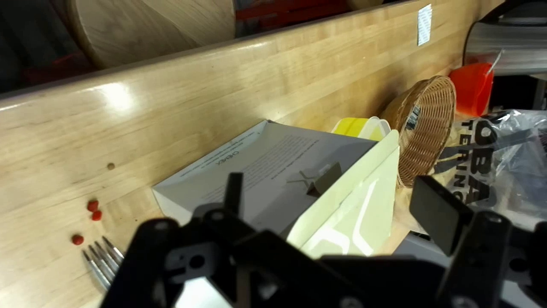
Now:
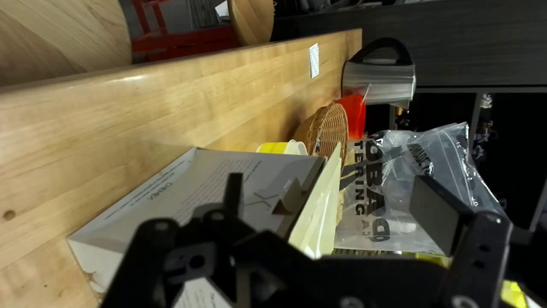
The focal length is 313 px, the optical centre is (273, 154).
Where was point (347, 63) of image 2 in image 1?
[475, 25]
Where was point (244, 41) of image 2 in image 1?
[353, 4]
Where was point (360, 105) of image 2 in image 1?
[485, 77]
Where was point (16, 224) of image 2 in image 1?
[115, 173]
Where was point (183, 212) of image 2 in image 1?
hidden
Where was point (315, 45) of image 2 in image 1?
[427, 7]
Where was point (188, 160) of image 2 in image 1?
[258, 132]
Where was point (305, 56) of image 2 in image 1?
[410, 21]
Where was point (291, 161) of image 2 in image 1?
[346, 144]
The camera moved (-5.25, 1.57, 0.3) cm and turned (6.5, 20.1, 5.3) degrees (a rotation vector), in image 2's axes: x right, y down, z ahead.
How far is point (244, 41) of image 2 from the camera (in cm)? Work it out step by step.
Match in image 1: (353, 4)
Lens distortion: small
Without the rotation = (353, 4) rotated by (-6.5, -20.1, -5.3) degrees = (229, 47)
Parallax in x = 229 − 244 = -15 px
Pixels from centre = 229 − 273 = -44 px
Depth = (focal length × move right − pixels from centre × move ahead) ÷ parallax = (313 × (-5.25) − (-44) × 0.3) ÷ (-15) = (-1643.25 − (-13.2)) ÷ (-15) = -1630.05 ÷ (-15) = 108.7 cm
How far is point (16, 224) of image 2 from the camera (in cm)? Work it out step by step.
Match in image 1: (115, 173)
Lens distortion: small
Without the rotation = (115, 173) rotated by (-6.5, -20.1, -5.3) degrees = (-61, 247)
Parallax in x = -61 − 16 = -77 px
Pixels from centre = -61 − 273 = -334 px
Depth = (focal length × move right − pixels from centre × move ahead) ÷ parallax = (313 × (-5.25) − (-334) × 0.3) ÷ (-77) = (-1643.25 − (-100.2)) ÷ (-77) = -1543.05 ÷ (-77) = 20.0 cm
